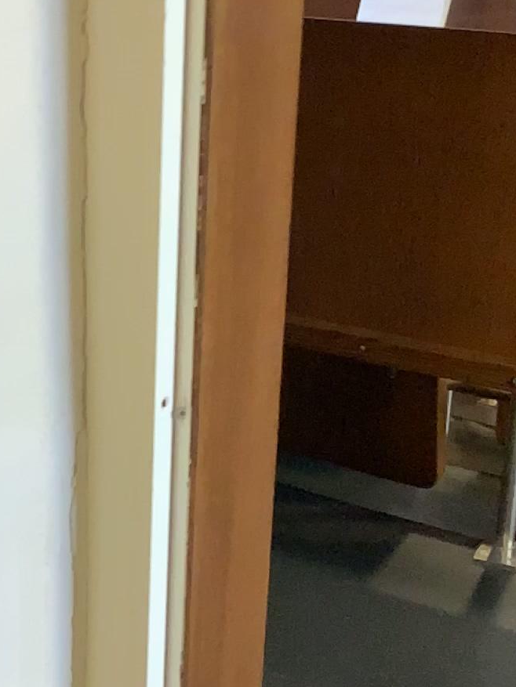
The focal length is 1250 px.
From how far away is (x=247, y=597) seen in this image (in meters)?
0.85

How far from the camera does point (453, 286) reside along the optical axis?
1627mm

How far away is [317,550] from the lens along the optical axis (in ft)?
5.53

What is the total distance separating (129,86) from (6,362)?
0.17 metres

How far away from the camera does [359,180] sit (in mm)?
1642

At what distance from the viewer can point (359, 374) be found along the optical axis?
74.3 inches

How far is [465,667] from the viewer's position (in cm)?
142

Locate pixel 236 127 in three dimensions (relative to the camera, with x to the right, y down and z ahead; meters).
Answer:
(-0.01, -0.12, 0.72)

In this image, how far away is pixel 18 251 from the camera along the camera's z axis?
676mm

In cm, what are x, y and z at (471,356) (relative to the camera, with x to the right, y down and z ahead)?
(28, 2, 164)

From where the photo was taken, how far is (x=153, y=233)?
0.68 m

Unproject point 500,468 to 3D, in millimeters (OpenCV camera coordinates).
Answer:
(351, 181, 1820)

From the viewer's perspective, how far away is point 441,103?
1547 mm
